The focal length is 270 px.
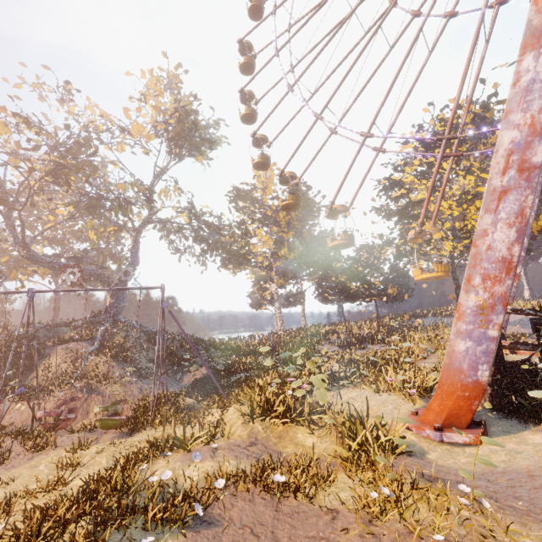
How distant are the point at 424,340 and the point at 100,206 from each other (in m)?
34.0

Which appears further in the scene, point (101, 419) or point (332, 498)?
point (101, 419)

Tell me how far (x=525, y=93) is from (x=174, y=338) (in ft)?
91.8

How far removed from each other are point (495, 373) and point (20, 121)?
101 ft

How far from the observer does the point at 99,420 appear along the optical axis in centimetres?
1084

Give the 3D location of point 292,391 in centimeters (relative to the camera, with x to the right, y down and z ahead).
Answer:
(90, 502, 1128)

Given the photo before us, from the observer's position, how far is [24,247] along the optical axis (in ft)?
74.3

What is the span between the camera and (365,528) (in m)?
4.82

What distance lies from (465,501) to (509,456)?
13.7 feet

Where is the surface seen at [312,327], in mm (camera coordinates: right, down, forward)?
(7858, 10774, 51844)

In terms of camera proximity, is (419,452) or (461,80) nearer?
(419,452)

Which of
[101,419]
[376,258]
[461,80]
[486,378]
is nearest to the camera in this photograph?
[486,378]

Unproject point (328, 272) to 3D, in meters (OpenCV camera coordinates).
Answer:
(10.20, 0.23, 48.34)

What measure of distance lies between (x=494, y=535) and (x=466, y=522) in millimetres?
392

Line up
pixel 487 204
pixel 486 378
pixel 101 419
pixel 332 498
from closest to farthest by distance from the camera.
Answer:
1. pixel 332 498
2. pixel 486 378
3. pixel 487 204
4. pixel 101 419

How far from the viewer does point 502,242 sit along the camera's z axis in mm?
8703

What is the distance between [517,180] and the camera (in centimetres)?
874

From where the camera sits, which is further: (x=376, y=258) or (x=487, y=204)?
(x=376, y=258)

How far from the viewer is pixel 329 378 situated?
50.9ft

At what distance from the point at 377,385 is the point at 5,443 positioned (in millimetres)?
15747

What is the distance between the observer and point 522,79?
9242mm

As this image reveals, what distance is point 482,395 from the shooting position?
8.45 meters

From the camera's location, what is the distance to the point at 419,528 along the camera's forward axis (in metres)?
4.36
